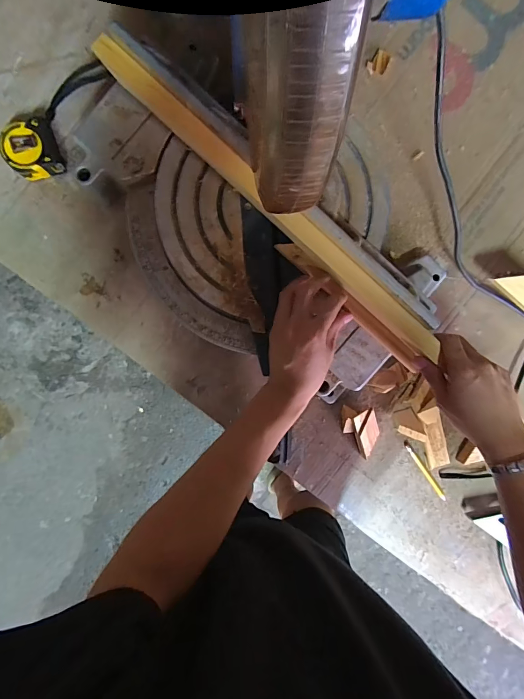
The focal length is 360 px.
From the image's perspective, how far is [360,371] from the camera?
18.26 inches

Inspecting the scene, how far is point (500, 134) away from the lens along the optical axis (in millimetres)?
543

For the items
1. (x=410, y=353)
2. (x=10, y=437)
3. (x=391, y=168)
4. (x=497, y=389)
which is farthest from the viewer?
(x=10, y=437)

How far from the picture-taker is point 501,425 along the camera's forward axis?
0.378m

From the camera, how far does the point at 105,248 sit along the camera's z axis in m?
0.523

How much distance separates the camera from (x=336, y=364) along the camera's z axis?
0.463 meters

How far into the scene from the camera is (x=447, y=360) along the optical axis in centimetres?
41.0

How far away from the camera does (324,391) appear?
1.563ft

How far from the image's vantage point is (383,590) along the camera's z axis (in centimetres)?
136.1

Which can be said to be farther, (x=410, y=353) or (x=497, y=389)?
(x=410, y=353)

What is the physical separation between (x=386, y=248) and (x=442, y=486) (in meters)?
0.374

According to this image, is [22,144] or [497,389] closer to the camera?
[497,389]

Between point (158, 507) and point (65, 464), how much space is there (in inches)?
43.35

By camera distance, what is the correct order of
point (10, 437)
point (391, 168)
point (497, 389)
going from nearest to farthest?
point (497, 389) < point (391, 168) < point (10, 437)

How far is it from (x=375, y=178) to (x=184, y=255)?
0.847ft

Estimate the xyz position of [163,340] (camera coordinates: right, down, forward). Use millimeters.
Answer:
(-144, -13, 531)

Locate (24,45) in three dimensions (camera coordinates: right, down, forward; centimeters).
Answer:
(-33.4, -42.7, 50.8)

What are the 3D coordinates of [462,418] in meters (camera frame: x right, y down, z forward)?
(0.223, 0.078, 0.404)

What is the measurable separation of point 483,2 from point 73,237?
27.46 inches

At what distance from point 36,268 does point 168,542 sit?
0.426 meters

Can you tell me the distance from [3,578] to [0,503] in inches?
11.39

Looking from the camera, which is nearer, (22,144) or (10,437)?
(22,144)

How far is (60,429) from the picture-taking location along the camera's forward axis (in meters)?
1.233
